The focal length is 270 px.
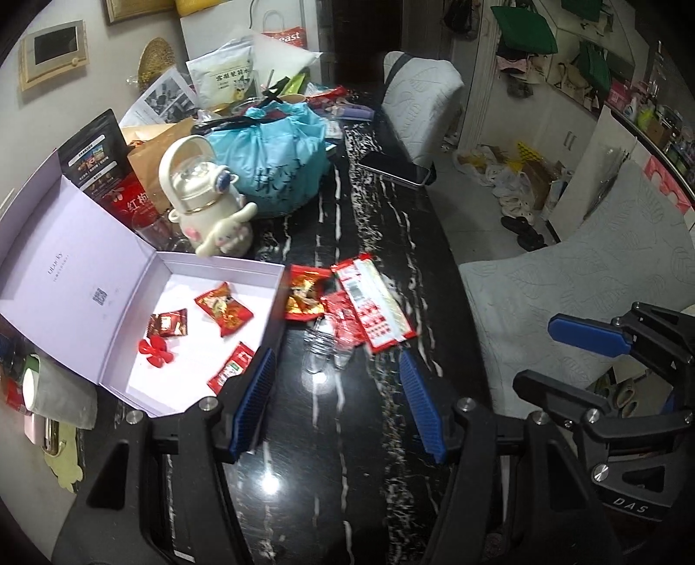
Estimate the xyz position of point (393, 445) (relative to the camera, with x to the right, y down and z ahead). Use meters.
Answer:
(0.061, 0.186, 0.251)

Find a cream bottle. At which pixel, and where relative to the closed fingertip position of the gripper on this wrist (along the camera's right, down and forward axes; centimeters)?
(204, 196), offset (-16.2, -13.5, 15.4)

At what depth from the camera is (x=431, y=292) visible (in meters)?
0.36

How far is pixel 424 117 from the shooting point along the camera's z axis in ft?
1.72

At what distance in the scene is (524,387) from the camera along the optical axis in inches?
3.91

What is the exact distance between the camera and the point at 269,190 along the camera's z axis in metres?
0.36

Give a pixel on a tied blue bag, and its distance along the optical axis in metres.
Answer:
[278, 165], 0.349 metres

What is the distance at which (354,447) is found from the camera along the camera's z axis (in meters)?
0.25

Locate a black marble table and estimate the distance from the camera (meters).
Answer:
(339, 456), 0.246 meters

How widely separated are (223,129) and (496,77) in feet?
6.43

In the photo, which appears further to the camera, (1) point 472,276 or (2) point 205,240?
(1) point 472,276

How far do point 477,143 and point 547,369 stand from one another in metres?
1.87

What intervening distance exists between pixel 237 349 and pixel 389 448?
0.22m

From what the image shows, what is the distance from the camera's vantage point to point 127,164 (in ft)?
1.02

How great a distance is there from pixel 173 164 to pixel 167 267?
7.35 inches

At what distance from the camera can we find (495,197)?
159.0 centimetres

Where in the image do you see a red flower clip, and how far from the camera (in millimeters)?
[155, 350], 288 millimeters

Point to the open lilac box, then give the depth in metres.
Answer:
[217,265], 0.345 metres

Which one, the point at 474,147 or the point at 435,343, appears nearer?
the point at 435,343

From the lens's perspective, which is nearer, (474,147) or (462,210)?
(462,210)

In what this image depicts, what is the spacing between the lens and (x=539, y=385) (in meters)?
0.09

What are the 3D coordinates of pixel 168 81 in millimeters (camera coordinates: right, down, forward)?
(-424, -492, 424)
